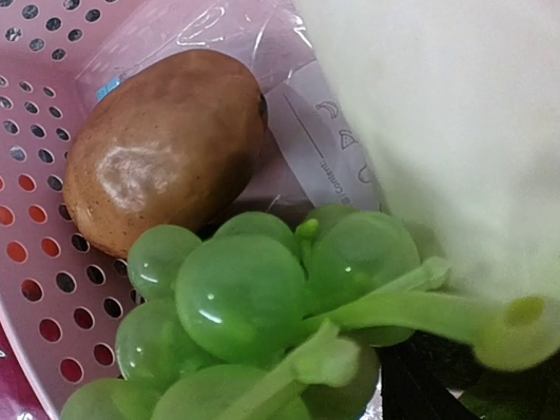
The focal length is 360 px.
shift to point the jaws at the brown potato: Left: 33 mm and up: 51 mm
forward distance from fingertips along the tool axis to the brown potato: 32 mm
